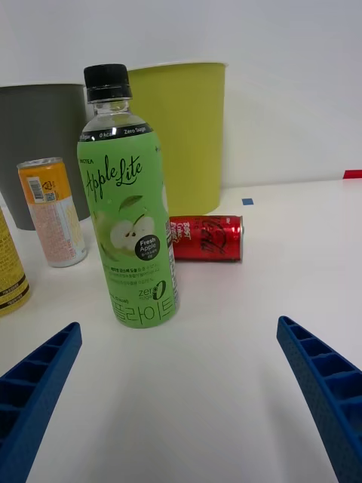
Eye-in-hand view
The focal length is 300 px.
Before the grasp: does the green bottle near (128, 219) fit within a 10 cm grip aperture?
yes
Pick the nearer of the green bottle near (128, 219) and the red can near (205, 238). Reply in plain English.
Between the green bottle near (128, 219) and the red can near (205, 238), the one that comes first in depth is the green bottle.
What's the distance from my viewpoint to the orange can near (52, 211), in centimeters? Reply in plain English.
The estimated depth of the orange can near (52, 211) from the camera is 35.5 cm.
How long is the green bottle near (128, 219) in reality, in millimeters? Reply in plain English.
Taking its longest dimension, the green bottle near (128, 219) measures about 206 mm.
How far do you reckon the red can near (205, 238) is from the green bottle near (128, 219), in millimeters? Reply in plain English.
The 3D distance between the red can near (205, 238) and the green bottle near (128, 219) comes to 141 mm.
